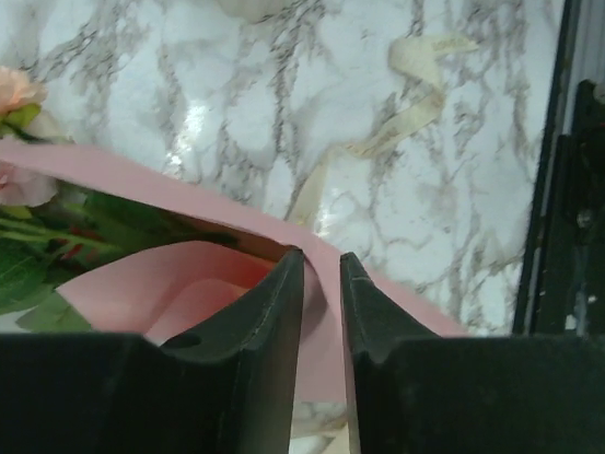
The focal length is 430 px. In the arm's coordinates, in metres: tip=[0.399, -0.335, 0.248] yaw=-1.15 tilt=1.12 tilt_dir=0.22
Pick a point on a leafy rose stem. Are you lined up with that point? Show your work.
Leafy rose stem: at (35, 233)
Where the gripper would land if lowered straight down: (243, 277)
Error right in the image ~ -0.122 m
Error up in the image ~ 0.024 m
Image right, in the arm's axes = (cos(yaw), sin(yaw)) = (cos(-1.15), sin(-1.15)) = (0.408, -0.913)
Image up, in the arm's axes = (-sin(yaw), cos(yaw)) = (0.913, 0.408)
Move = error right * image right + error up * image up = -0.122 * (0.408, -0.913) + 0.024 * (0.913, 0.408) = (-0.028, 0.121) m
New position = tip + move = (0.399, -0.335) + (-0.028, 0.121) = (0.371, -0.214) m
Distance to move = sqrt((-0.028)**2 + 0.121**2) = 0.124 m
Lined up (within 0.02 m)? 0.124 >= 0.02, so no
